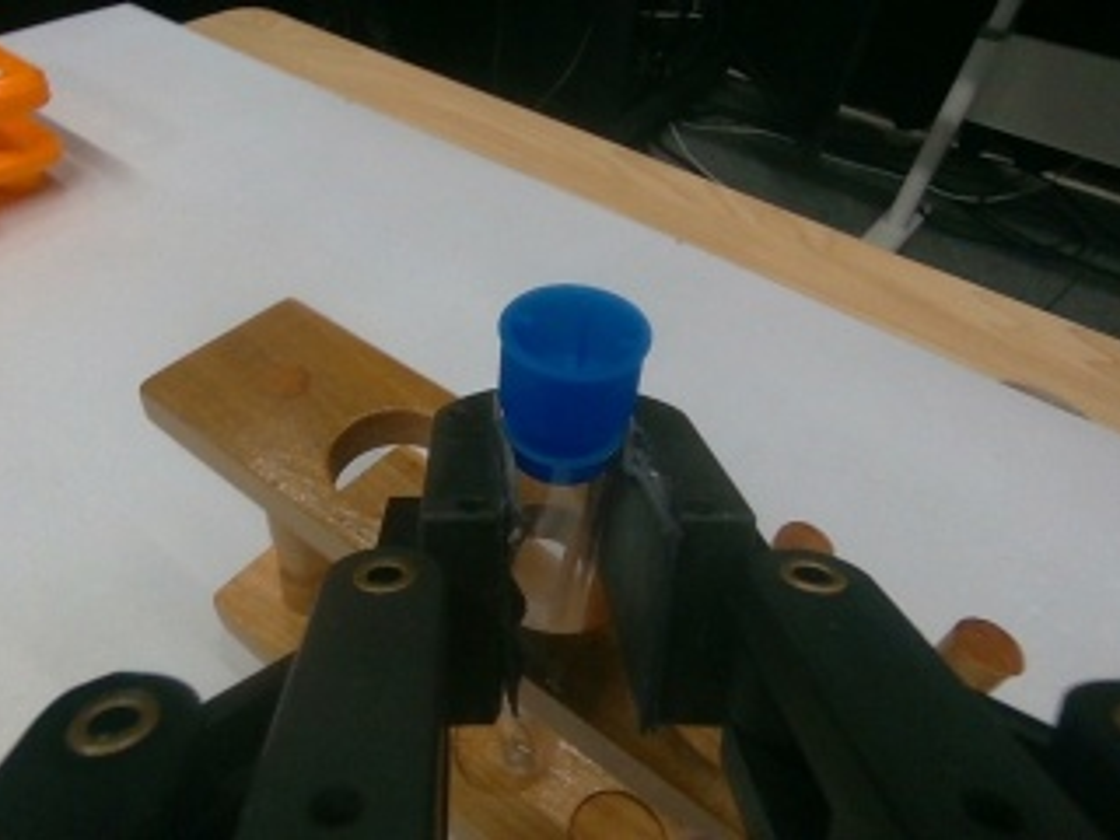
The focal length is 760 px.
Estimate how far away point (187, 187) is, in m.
0.337
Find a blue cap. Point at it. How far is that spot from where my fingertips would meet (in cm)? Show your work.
Where the fingertips would meet: pixel (538, 463), depth ≈ 11.2 cm
Blue cap: pixel (575, 330), depth ≈ 7.1 cm
Forward = object depth - fingertip depth = 7.1 - 11.2 = -4.1 cm
Right of the fingertips ≈ 0.0 cm
Down from the fingertips ≈ -1.5 cm
Total distance = √(forward² + right² + down²) = √((-4.1)² + 0.0² + (-1.5)²) = 4.4 cm
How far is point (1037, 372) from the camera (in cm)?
31.2
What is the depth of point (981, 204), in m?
1.653
